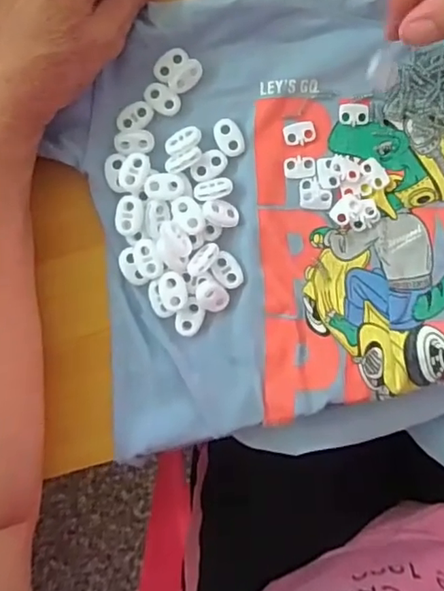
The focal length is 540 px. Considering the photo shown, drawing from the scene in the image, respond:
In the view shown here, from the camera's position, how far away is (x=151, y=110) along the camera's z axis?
11.80 inches

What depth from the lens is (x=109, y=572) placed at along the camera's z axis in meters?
0.948

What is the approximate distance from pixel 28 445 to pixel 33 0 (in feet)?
0.756

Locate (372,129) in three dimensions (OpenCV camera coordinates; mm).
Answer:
(90, -98, 302)

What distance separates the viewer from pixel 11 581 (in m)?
0.309

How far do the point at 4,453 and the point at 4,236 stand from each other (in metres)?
0.109

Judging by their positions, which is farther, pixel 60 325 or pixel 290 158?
pixel 60 325

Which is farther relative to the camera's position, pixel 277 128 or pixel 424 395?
pixel 424 395

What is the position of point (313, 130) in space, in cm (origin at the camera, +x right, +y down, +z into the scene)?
(5.4, -9.8, 30.3)

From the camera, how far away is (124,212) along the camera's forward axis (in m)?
0.305

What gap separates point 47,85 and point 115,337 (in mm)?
147

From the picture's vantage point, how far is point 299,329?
1.073 ft

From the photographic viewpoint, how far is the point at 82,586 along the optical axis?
950 mm

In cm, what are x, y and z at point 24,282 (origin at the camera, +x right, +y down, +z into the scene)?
(-10.7, -1.1, 30.5)

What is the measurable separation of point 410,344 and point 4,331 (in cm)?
22.3

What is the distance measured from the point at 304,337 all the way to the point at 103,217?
0.135 meters

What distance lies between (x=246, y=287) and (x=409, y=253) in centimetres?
9.8

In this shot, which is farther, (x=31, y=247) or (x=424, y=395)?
(x=424, y=395)

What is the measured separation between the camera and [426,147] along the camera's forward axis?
0.997 feet

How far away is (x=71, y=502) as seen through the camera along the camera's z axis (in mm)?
929

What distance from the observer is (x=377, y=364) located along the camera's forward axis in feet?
1.079
